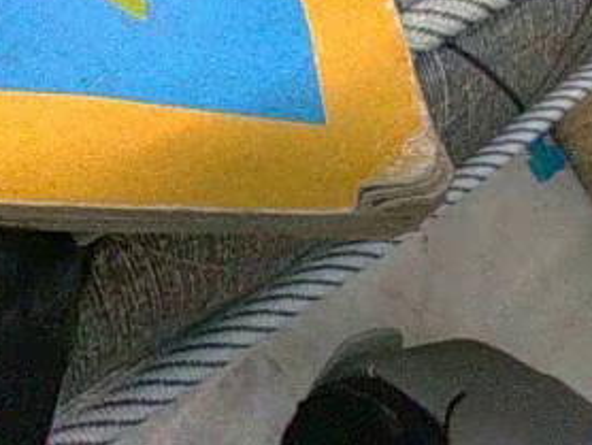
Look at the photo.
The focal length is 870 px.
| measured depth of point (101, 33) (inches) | 3 |
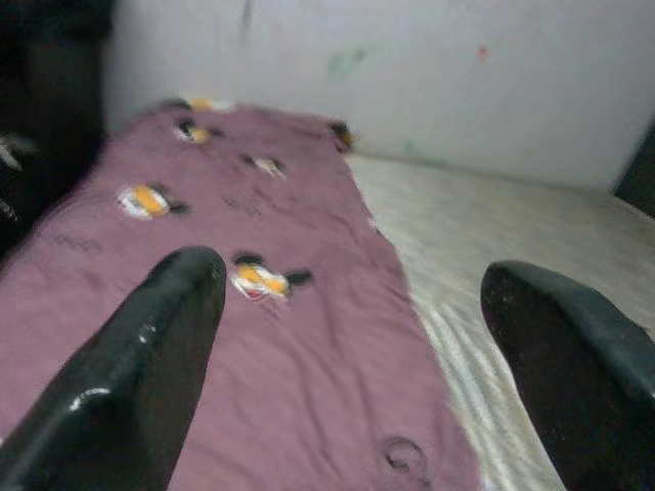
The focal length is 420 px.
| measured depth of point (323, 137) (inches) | 51 |
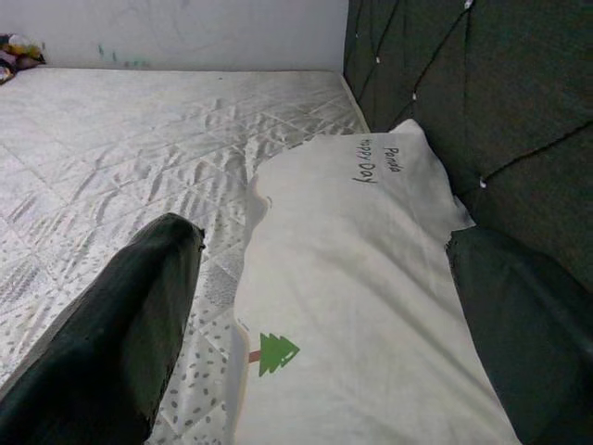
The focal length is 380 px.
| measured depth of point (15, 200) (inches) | 29 |
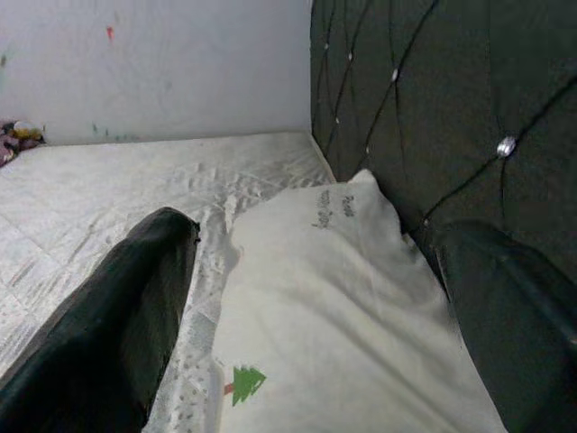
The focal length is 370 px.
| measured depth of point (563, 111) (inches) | 12 |
